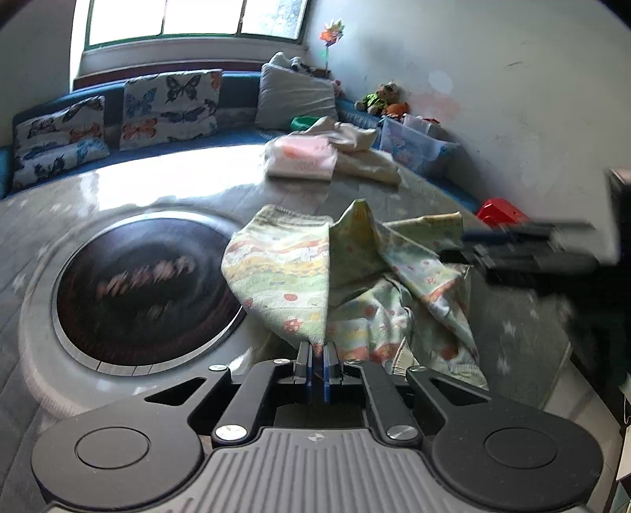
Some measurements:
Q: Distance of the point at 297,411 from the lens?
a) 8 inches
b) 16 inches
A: a)
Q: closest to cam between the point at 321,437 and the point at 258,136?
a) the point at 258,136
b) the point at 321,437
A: b)
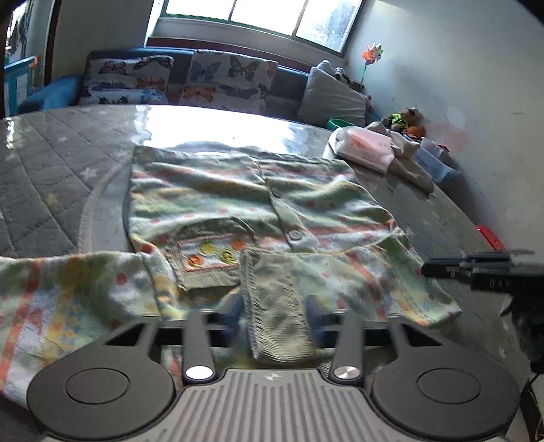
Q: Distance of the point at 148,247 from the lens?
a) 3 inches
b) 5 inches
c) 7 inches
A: c)
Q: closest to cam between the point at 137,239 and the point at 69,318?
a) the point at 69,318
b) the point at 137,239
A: a)
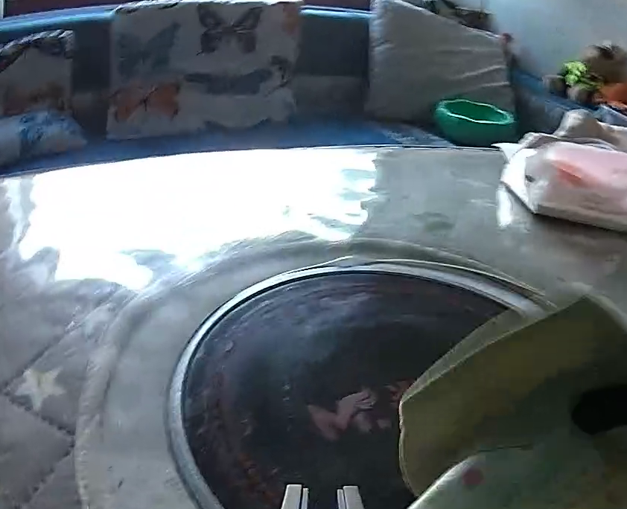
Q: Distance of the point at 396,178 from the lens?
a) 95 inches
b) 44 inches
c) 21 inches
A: c)
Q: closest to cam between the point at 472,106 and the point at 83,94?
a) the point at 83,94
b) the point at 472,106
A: a)
